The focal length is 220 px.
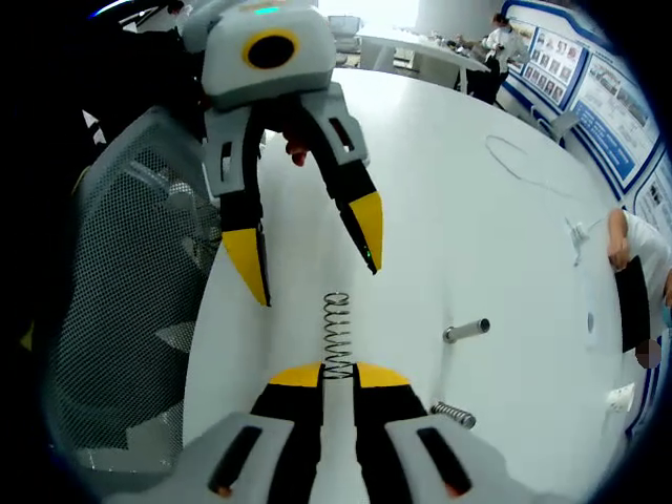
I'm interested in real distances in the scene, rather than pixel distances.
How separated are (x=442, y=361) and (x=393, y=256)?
0.118 meters

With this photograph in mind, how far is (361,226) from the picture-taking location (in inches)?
4.94

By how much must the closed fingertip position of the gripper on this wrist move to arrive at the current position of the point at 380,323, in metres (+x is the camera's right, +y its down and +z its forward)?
(0.033, -0.002, 0.069)

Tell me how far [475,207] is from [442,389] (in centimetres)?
23.4

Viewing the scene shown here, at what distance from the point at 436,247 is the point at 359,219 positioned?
0.469ft

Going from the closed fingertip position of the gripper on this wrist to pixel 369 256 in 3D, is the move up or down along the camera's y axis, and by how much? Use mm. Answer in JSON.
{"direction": "up", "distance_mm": 63}

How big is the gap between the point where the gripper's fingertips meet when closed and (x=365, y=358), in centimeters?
6.3

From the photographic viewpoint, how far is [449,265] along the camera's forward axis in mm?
221

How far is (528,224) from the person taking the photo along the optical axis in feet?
0.837

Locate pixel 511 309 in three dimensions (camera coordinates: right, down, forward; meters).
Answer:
(0.204, 0.059, 0.199)

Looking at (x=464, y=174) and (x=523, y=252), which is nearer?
(x=523, y=252)

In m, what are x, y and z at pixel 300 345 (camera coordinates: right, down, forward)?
(-0.035, 0.077, 0.184)

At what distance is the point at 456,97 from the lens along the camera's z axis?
0.447m

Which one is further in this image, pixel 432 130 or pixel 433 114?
pixel 433 114

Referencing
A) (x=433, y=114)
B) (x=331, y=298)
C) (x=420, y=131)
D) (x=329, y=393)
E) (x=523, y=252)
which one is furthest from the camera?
(x=433, y=114)

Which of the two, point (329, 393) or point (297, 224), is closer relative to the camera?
point (329, 393)

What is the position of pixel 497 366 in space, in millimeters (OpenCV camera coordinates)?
(169, 116, 172)

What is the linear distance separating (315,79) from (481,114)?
0.582 metres

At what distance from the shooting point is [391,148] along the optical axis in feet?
0.987

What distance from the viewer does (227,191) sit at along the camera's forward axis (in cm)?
10.6

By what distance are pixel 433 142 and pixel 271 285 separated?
0.339 meters

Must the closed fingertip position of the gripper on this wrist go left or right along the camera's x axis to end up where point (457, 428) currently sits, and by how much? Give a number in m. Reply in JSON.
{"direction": "right", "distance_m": 0.032}

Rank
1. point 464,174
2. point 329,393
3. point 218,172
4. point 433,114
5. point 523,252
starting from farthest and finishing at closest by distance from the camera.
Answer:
point 433,114
point 464,174
point 523,252
point 329,393
point 218,172

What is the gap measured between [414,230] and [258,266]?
0.181 m

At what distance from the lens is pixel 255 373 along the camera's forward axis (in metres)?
0.171

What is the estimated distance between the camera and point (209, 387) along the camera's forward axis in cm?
16.0

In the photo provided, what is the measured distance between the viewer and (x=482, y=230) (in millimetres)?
243
